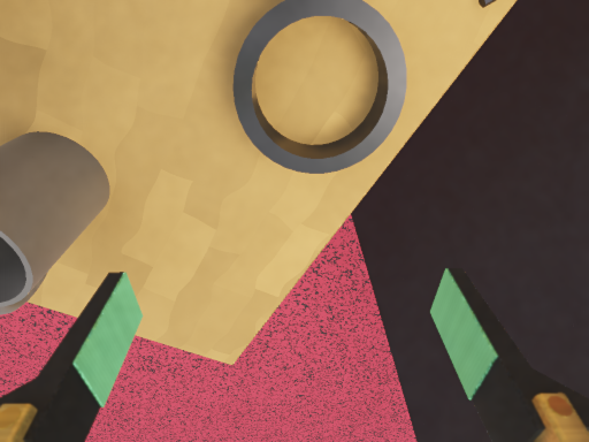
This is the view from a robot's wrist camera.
(1) Quick one: depth of point (484,185)?
Solution: 0.511 m
(2) point (58,336) further from lens than the mug seen at (43,208)
Solution: yes
(3) I need to know if point (121,225) is closer than 0.6 m to the camera.
Solution: yes
(4) Work out how far point (313,326) is from the camera's viewpoint.
Solution: 1.573 m
(5) Let me check the distance from point (121,225) to point (58,336).
Solution: 1.738 m
(6) Of point (587,204) and point (404,197), which sits deeper in the scene?
Solution: point (404,197)
(7) Camera-to-point (529,242) range?
Solution: 0.408 m
